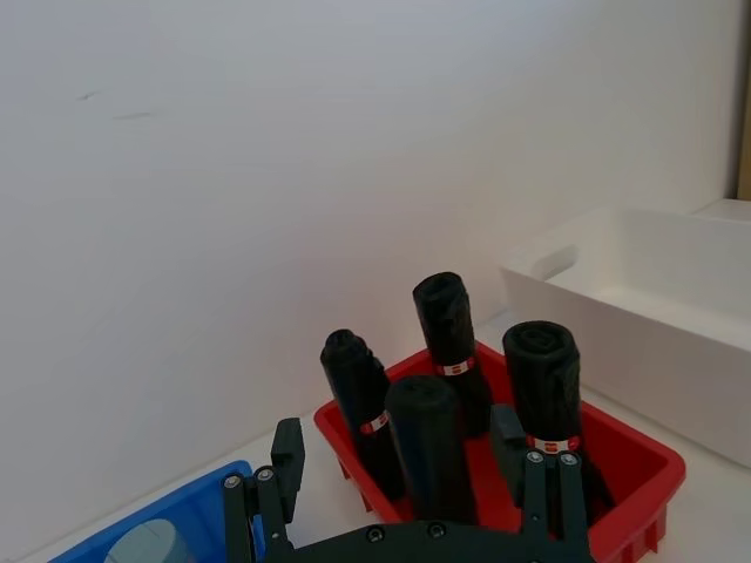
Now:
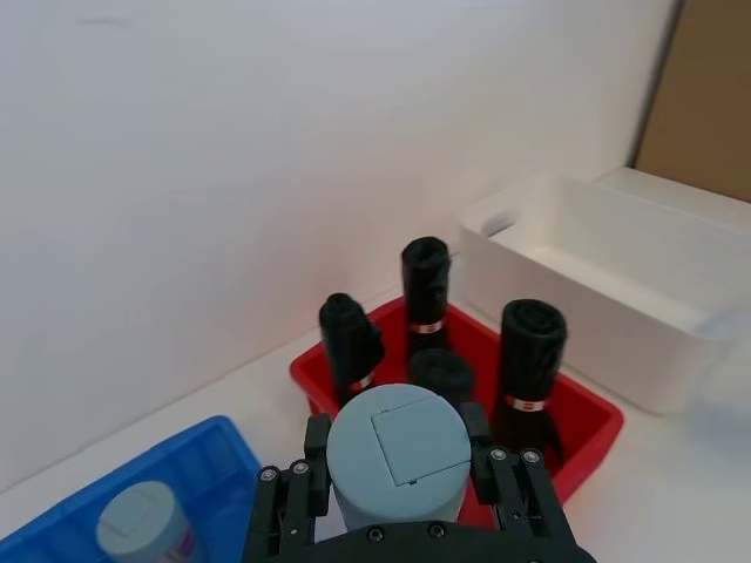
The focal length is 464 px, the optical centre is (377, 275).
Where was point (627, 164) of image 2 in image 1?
[726, 195]
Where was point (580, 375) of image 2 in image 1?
[654, 425]
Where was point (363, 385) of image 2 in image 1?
[375, 427]
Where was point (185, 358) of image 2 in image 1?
[231, 411]
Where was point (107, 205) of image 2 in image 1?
[150, 265]
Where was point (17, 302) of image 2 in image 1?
[78, 352]
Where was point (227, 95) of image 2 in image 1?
[249, 162]
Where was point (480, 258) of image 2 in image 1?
[525, 299]
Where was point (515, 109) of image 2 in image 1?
[560, 147]
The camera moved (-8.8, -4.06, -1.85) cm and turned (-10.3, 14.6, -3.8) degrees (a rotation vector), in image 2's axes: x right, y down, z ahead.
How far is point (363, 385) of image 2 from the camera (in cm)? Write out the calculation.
Match in image 1: (375, 427)
Lens distortion: small
Corrected for the turn = (375, 427) rotated by (10.3, -14.6, 3.8) degrees = (249, 338)
Shift in x = 249 − 363 = -114 px
Pixels from centre = 249 − 377 = -128 px
Depth = (focal length × move right − pixels from centre × move ahead) / shift = (464 × (-8.8) − (-128) × (-1.85)) / (-114) = (-4083.2 − 236.8) / (-114) = -4320 / (-114) = 37.9 cm
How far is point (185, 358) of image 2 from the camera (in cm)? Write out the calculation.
Match in image 1: (231, 411)
Lens distortion: small
Corrected for the turn = (231, 411) rotated by (10.3, -14.6, 3.8) degrees = (88, 320)
Shift in x = 88 − 185 = -97 px
Pixels from centre = 88 − 377 = -289 px
Depth = (focal length × move right − pixels from centre × move ahead) / shift = (464 × (-8.8) − (-289) × (-1.85)) / (-97) = (-4083.2 − 534.65) / (-97) = -4617.85 / (-97) = 47.6 cm
